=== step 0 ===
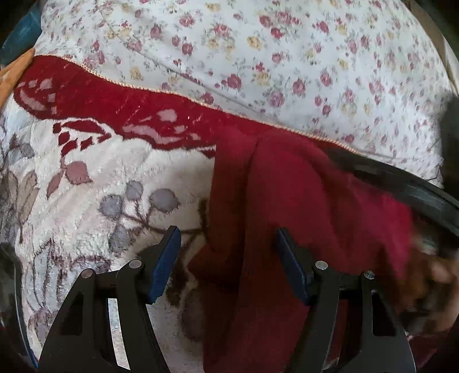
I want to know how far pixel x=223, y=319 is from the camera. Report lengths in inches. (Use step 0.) 4.0 inches.
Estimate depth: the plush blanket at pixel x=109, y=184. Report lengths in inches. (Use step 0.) 5.3 inches.
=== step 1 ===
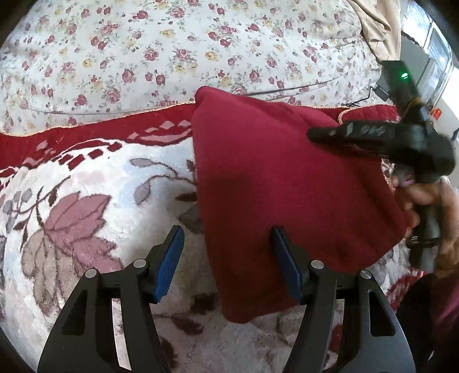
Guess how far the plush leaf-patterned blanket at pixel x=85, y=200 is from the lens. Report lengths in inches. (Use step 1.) 5.6 inches.
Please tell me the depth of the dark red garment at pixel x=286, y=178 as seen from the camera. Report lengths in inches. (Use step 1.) 5.3 inches.
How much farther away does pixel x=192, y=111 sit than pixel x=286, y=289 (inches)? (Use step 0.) 6.0 inches.
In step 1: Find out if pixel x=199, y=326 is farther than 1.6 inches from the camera Yes.
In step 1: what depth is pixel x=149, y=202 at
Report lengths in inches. 6.2 inches.
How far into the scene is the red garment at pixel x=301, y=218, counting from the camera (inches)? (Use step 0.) 4.7 inches.
